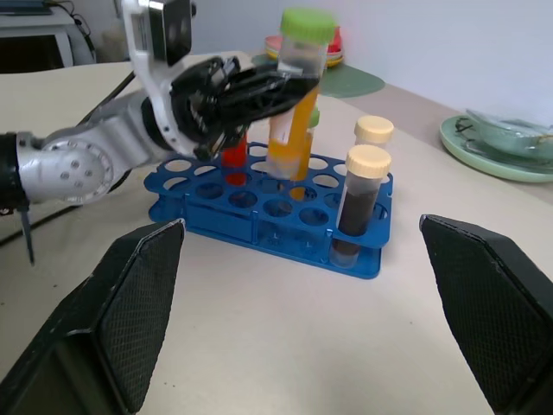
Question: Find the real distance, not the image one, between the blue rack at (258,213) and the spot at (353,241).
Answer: 3.5 in

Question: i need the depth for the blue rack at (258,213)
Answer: 12.2 in

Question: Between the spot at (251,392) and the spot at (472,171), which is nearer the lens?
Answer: The spot at (251,392)

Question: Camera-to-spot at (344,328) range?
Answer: 10.8 in

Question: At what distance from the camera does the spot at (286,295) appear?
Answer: 11.7 in

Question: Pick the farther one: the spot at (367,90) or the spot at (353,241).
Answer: The spot at (367,90)

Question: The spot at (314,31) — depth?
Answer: 9.0 in

